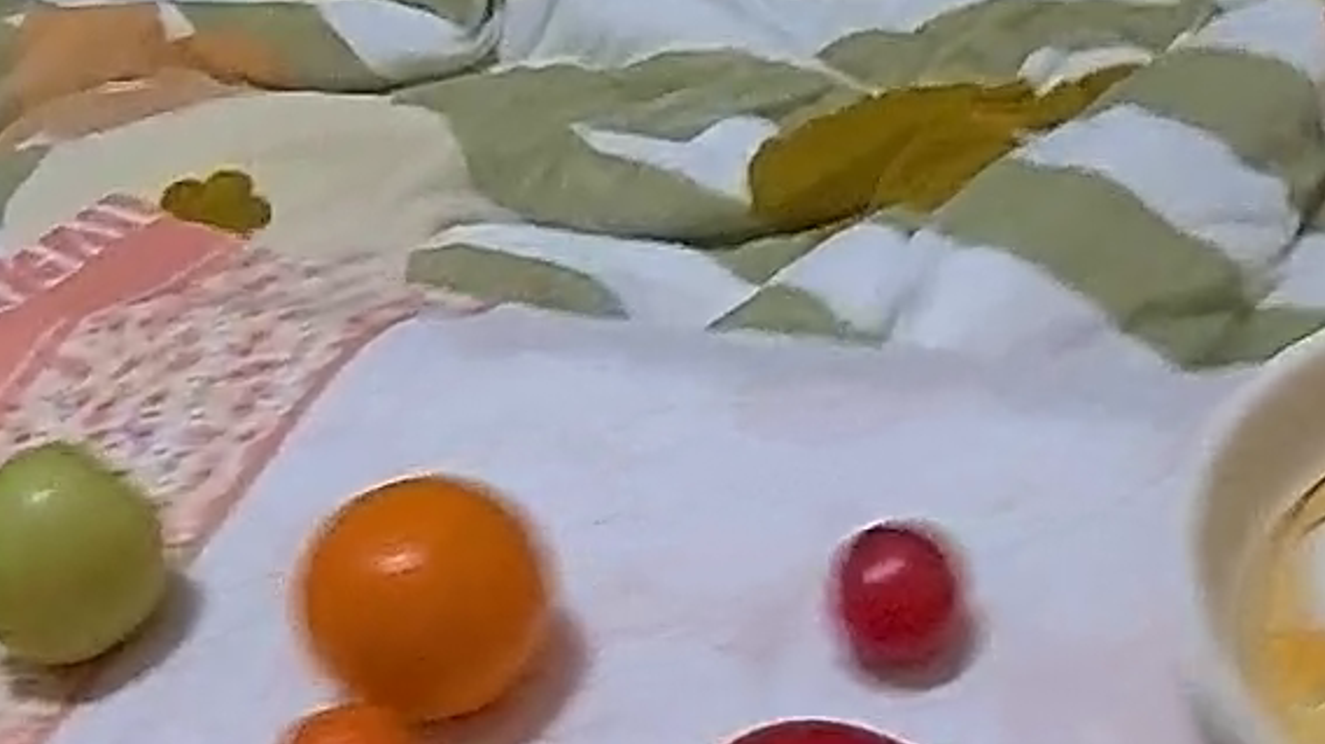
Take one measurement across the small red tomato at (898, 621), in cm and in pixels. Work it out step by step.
True size ≈ 3.4 cm
Edges: (898, 523), (898, 677)
Size in pixels = 677 − 523 = 154 px
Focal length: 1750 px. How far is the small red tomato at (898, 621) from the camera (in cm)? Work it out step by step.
Distance = focal length × true size ÷ size in pixels = 1750 × 3.4 ÷ 154 = 38.6 cm
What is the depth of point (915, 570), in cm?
38.5
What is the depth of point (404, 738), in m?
0.35
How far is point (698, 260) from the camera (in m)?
0.88
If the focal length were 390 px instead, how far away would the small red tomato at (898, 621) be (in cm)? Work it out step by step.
Distance = focal length × true size ÷ size in pixels = 390 × 3.4 ÷ 154 = 8.6 cm
